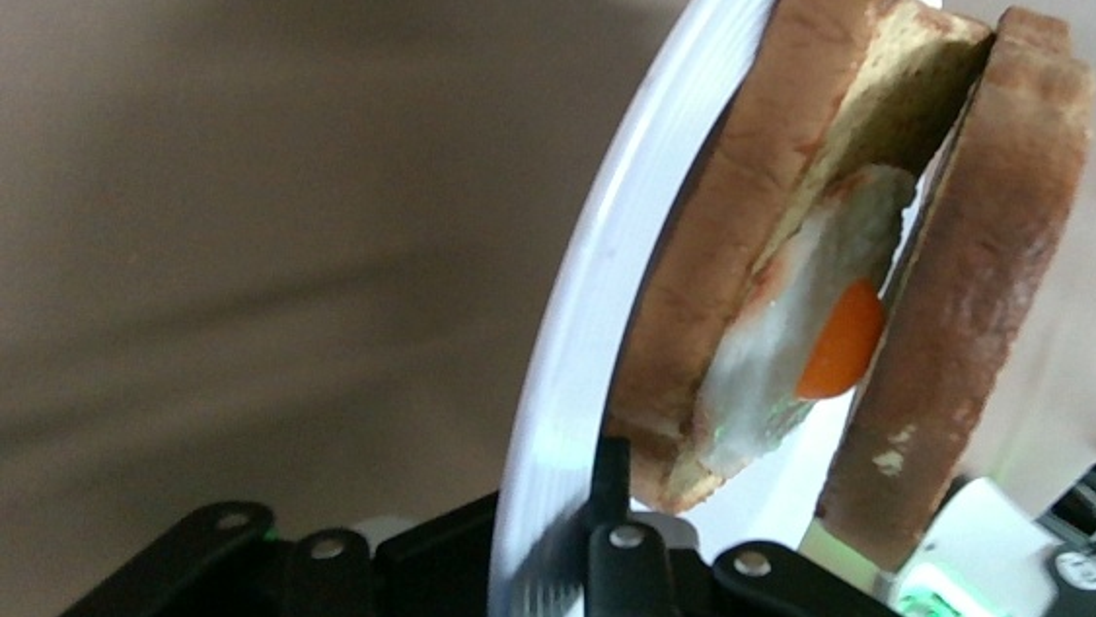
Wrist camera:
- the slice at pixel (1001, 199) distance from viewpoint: 12.6 cm.
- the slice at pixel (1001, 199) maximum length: 10.9 cm.
